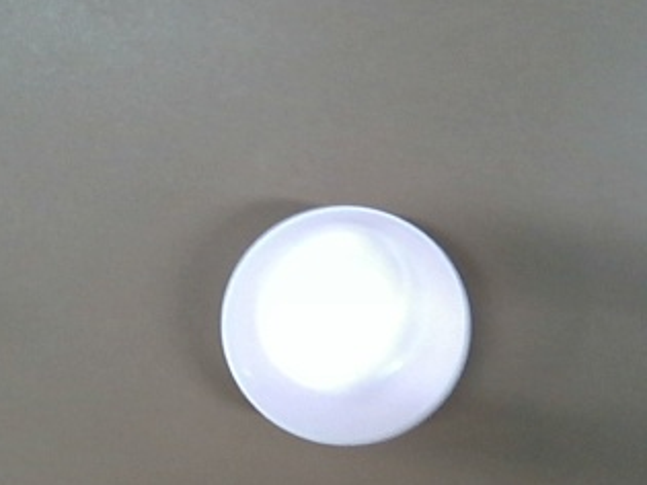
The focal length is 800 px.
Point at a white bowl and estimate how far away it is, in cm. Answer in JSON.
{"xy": [344, 303], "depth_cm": 42.6}
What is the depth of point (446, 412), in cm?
44.3
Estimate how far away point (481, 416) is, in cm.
44.3
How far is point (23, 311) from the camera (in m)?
0.436
